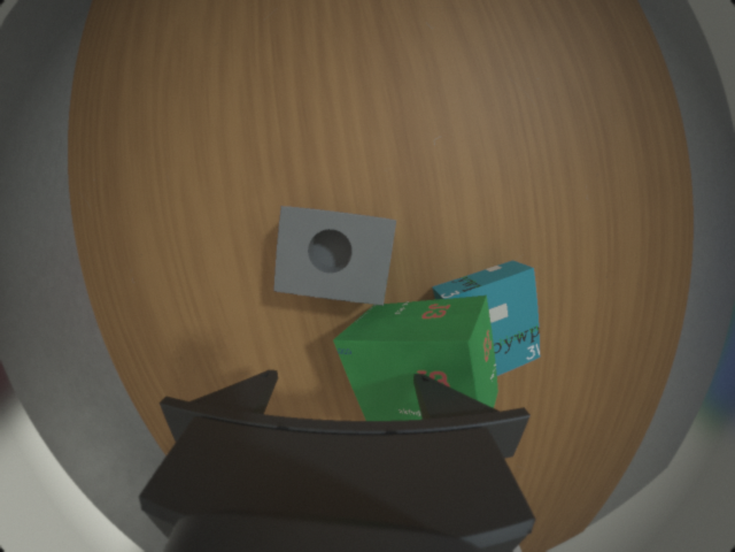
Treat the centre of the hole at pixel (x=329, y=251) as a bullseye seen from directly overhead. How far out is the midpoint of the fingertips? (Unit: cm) 5.5 cm
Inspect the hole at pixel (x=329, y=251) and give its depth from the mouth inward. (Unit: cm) 1.7 cm
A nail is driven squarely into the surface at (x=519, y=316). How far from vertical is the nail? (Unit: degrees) 0 deg
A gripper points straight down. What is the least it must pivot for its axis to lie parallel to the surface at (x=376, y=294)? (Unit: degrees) 90 deg
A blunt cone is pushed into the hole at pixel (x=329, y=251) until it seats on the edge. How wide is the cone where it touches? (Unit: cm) 2.3 cm
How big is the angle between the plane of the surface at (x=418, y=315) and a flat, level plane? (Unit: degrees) 90 deg
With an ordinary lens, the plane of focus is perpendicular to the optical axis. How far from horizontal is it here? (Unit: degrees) 13 deg
